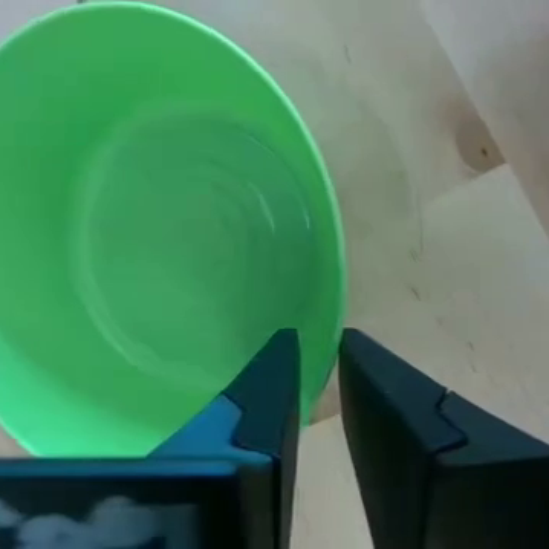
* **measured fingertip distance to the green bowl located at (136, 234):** 0.08 m
